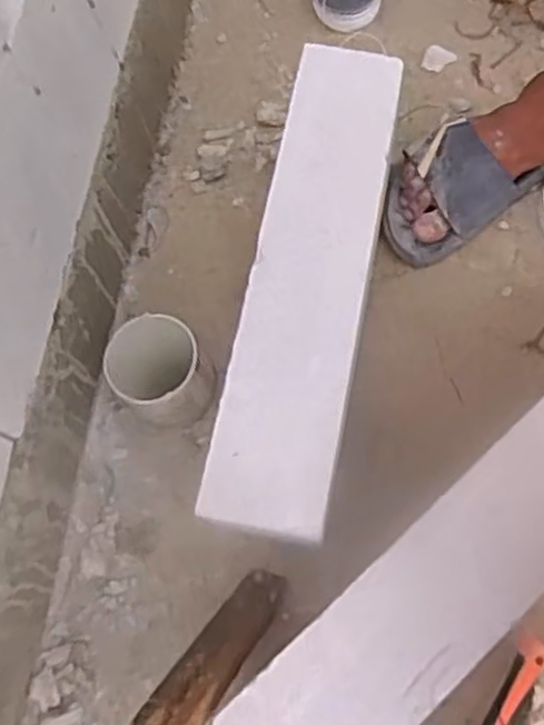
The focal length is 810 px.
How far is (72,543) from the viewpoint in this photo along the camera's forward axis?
0.85m

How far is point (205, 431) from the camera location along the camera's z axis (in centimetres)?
87.2

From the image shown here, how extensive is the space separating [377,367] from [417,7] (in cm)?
49.6

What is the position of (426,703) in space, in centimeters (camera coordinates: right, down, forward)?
(11.1, 23.7, 59.9)

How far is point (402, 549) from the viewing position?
63.6 centimetres

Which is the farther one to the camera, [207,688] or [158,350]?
[158,350]

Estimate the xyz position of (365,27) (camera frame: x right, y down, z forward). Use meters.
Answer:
(0.122, -0.439, 1.004)

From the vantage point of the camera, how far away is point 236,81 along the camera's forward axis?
1007 mm

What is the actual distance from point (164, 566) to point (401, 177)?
0.49 m

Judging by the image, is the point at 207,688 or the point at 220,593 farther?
the point at 220,593

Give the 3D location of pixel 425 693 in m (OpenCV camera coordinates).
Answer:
(0.110, 0.231, 0.600)

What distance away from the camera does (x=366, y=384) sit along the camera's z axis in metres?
0.88

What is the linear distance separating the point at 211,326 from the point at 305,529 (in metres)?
0.33

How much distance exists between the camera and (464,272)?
91.0 cm

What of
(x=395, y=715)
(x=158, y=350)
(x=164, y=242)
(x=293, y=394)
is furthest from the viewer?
(x=164, y=242)

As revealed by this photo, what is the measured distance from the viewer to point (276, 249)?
0.71 metres

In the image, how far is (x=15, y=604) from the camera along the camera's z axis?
2.517 ft

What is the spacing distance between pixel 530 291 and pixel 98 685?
597 mm

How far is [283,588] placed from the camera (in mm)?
833

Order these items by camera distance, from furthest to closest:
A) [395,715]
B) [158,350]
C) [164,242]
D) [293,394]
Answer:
[164,242] → [158,350] → [293,394] → [395,715]

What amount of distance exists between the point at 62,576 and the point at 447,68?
2.404ft

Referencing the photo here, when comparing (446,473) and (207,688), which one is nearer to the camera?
(207,688)

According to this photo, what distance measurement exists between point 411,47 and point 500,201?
267mm
